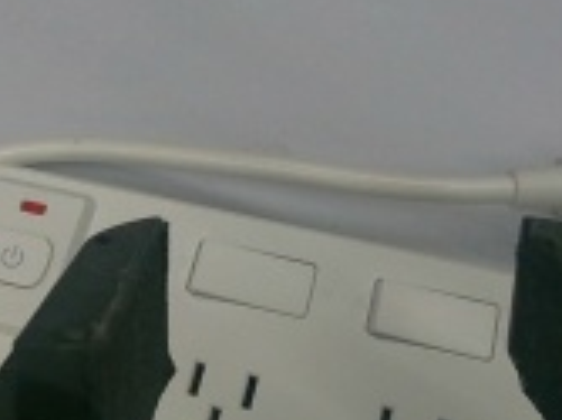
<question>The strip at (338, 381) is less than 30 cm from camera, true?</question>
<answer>yes</answer>
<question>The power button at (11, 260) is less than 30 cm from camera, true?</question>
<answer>yes</answer>
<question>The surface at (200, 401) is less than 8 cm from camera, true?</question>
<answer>no</answer>
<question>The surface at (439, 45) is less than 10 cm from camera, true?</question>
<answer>no</answer>
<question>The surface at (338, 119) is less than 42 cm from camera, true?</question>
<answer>yes</answer>
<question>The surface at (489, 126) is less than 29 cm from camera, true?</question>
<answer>yes</answer>
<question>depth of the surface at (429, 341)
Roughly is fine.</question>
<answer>Looks like 17 cm.</answer>
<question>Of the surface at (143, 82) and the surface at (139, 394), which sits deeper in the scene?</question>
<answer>That would be the surface at (143, 82).</answer>
